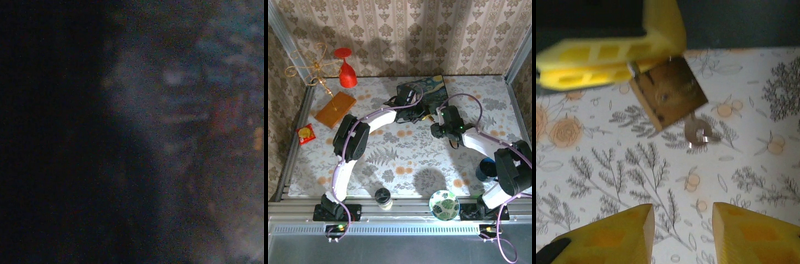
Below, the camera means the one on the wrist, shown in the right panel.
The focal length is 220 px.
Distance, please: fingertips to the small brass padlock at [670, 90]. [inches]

2.1 inches

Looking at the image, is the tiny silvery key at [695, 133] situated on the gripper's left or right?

right

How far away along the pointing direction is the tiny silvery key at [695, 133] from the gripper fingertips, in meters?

0.087 meters

